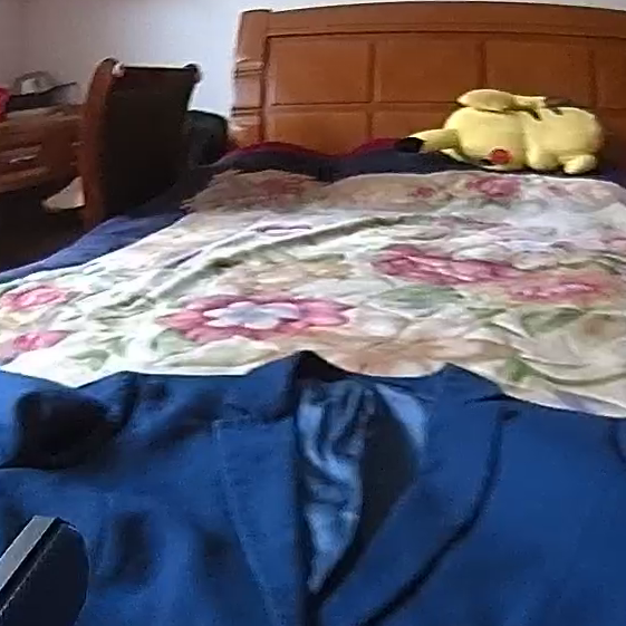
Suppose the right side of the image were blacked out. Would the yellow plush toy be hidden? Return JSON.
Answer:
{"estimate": "yes"}
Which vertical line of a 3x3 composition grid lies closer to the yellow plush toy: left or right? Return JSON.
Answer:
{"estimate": "right"}
